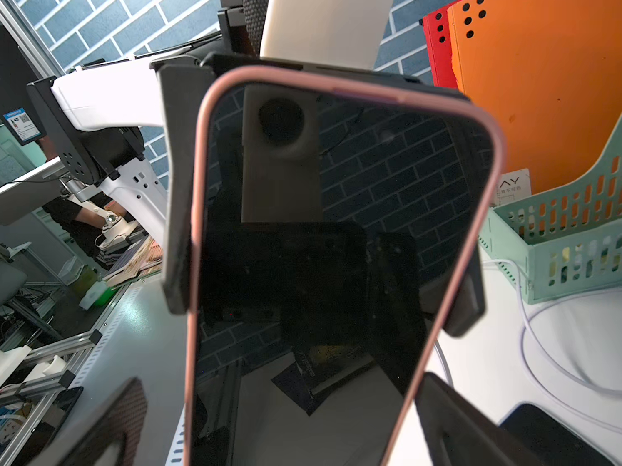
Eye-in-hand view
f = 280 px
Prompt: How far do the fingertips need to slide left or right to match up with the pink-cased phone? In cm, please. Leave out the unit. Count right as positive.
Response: 3.6

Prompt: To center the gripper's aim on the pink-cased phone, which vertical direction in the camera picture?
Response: up

